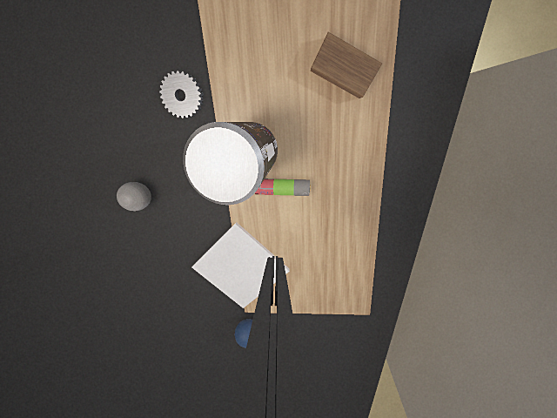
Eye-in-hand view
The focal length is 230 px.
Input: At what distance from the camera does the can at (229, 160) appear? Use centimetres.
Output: about 17.5 centimetres
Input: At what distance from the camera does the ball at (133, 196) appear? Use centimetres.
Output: about 29.4 centimetres
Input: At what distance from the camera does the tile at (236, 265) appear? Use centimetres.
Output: about 34.9 centimetres
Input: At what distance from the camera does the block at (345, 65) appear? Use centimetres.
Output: about 23.4 centimetres
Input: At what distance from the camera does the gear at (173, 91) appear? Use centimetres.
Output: about 26.9 centimetres
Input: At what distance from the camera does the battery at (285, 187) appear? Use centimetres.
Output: about 28.3 centimetres
